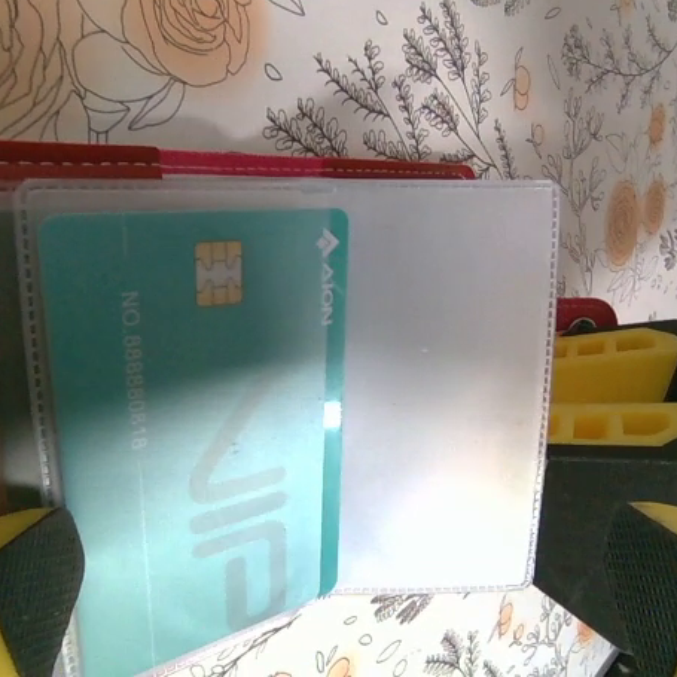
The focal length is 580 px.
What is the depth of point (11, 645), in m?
0.08
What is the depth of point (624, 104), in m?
0.24
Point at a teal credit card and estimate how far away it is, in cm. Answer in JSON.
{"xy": [197, 323], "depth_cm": 9.5}
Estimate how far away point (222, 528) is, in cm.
10.8
